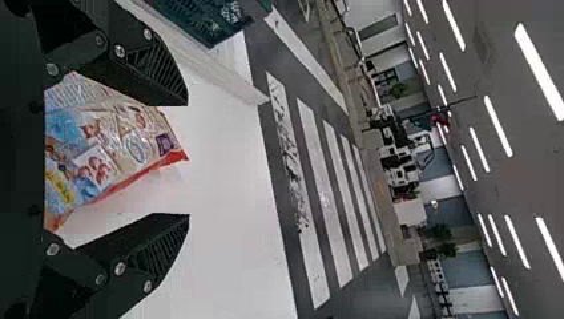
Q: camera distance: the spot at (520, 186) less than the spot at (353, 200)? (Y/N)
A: N
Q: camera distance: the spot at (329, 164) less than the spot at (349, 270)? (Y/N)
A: N
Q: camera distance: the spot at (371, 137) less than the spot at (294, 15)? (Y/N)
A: N
